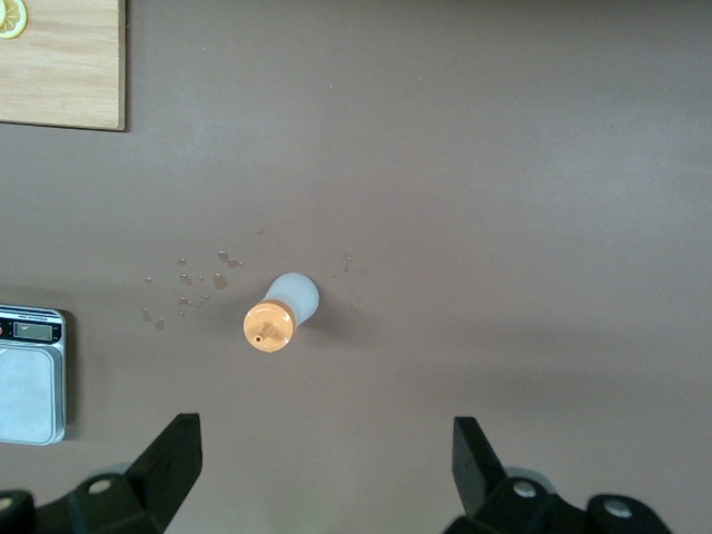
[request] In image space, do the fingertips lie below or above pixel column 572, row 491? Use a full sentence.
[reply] The fingertips appear above pixel column 572, row 491 in the 2D image.
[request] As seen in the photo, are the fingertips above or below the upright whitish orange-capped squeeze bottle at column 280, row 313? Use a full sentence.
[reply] In the photo, the fingertips are below the upright whitish orange-capped squeeze bottle at column 280, row 313.
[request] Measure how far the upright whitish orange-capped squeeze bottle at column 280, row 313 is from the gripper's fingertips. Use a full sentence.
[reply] Measured at the fingertips, my distance to the upright whitish orange-capped squeeze bottle at column 280, row 313 is 11.6 inches.
